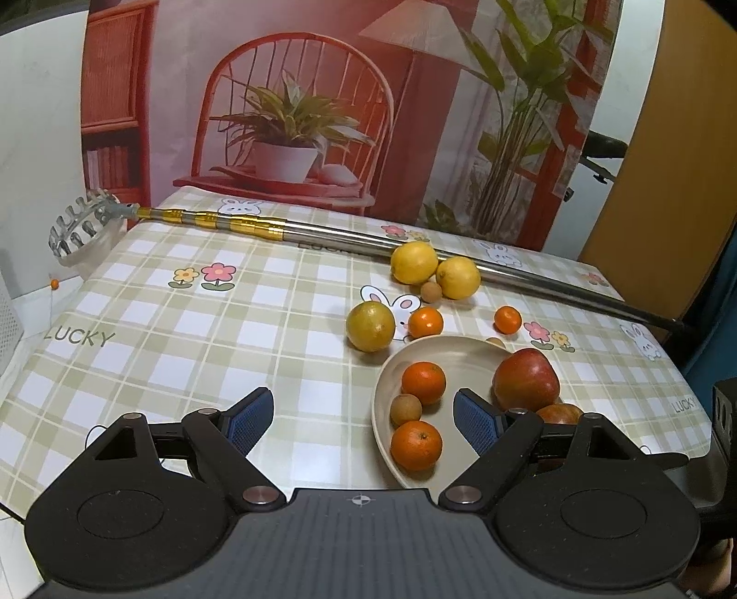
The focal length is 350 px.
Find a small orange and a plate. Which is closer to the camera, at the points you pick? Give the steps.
Small orange: pixel (423, 379), depth ≈ 27.6 cm
Plate: pixel (469, 361), depth ≈ 33.7 cm
Depths: 27.6 < 33.7
Closer to the camera: small orange
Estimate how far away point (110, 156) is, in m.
0.579
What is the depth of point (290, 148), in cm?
66.5
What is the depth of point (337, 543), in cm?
4.6
